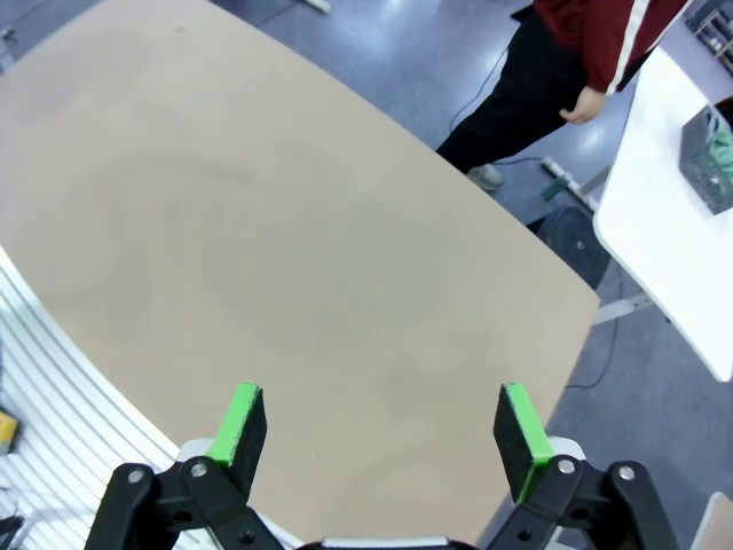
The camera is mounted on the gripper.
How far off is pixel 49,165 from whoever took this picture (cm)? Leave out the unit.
50.6
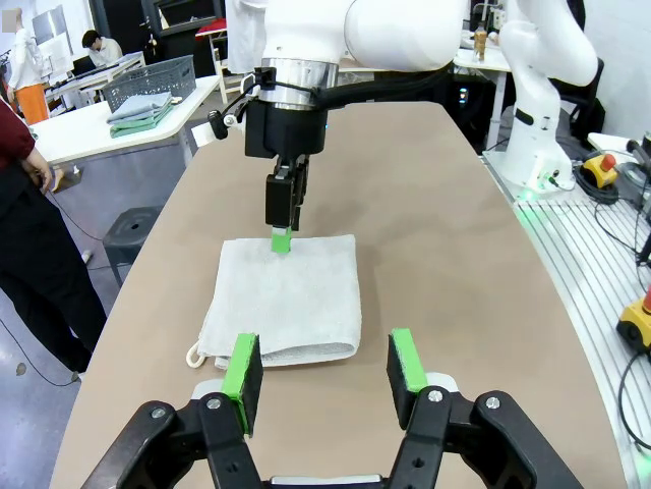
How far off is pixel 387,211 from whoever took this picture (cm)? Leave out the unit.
55.9
